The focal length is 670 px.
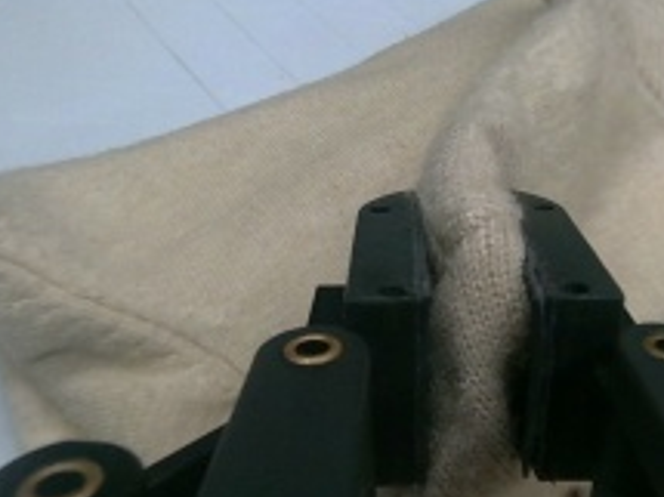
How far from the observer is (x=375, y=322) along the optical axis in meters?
0.083

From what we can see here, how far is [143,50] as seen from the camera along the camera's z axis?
28.1cm

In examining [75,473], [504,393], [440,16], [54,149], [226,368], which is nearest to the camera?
[75,473]

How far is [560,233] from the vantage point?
9.6 centimetres

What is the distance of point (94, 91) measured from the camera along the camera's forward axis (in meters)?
0.264

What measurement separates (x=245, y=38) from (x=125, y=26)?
51 millimetres

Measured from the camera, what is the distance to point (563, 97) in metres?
0.140

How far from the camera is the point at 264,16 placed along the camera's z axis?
0.291m

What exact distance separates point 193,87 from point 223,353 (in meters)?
0.139

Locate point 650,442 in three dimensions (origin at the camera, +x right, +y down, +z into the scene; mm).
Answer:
(32, 20, 64)

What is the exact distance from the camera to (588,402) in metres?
0.082

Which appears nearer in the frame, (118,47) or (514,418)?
(514,418)

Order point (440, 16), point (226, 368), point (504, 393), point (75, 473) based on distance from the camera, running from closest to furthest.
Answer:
point (75, 473), point (504, 393), point (226, 368), point (440, 16)

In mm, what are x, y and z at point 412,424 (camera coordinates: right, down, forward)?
(10, 23, 85)

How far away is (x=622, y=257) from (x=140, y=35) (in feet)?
0.708

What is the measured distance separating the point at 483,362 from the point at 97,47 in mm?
242

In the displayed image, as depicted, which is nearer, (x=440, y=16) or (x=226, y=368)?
(x=226, y=368)

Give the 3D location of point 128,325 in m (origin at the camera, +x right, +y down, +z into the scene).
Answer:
(-0.045, 0.018, 0.157)

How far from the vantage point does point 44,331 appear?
0.159 metres

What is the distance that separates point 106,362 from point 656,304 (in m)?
0.128

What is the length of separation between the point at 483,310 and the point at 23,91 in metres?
0.231

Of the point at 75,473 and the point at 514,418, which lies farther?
the point at 514,418

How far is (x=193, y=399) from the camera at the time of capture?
0.151 m
